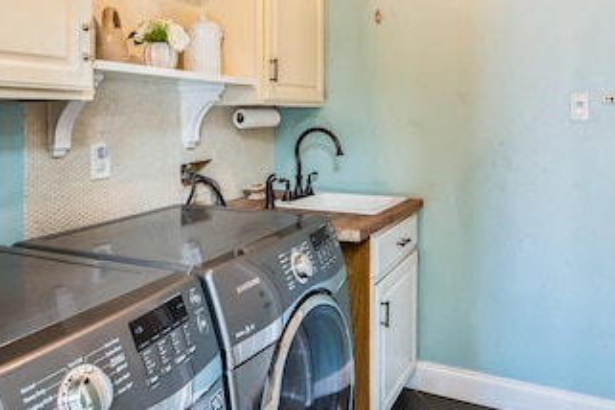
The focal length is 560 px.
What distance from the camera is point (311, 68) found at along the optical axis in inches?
105

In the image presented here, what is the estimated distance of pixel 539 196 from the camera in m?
2.45

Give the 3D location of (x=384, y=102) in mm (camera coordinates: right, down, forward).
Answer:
(370, -493, 2735)

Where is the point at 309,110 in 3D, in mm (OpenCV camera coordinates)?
(9, -483, 2891)

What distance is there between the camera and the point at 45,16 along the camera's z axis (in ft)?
4.32

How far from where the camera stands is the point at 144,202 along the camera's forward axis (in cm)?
209

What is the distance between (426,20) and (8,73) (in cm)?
192

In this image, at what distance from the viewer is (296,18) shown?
8.23ft

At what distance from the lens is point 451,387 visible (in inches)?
104

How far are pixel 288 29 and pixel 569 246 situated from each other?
1524mm

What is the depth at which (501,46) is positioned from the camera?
8.10 feet

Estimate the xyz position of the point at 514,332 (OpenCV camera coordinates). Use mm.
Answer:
(935, 578, 2526)

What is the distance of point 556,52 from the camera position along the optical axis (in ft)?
7.77

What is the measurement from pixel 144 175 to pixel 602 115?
183cm

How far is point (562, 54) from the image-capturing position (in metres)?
2.36

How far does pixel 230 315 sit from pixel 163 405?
26 centimetres

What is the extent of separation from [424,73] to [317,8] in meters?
0.60

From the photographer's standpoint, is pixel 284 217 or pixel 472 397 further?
pixel 472 397

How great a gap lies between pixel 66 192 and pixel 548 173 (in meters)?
1.91

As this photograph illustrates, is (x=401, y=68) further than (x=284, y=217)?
Yes

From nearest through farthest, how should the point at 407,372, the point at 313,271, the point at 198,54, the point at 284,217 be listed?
1. the point at 313,271
2. the point at 284,217
3. the point at 198,54
4. the point at 407,372

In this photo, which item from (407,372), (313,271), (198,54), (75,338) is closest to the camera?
(75,338)

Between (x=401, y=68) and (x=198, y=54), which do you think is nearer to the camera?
(x=198, y=54)
